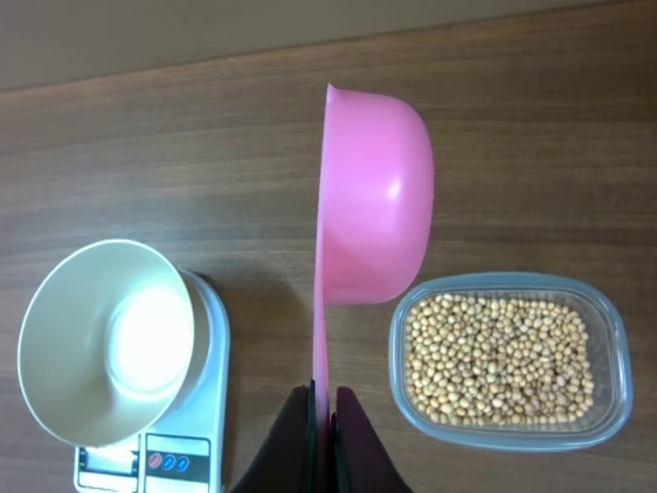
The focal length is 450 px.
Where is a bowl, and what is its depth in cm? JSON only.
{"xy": [572, 436], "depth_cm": 29.5}
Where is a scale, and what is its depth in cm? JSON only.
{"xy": [166, 459], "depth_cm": 40.7}
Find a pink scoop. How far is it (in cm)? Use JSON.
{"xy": [372, 269], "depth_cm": 10.6}
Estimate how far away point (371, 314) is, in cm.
41.6
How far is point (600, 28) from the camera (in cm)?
43.5
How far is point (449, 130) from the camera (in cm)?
44.4
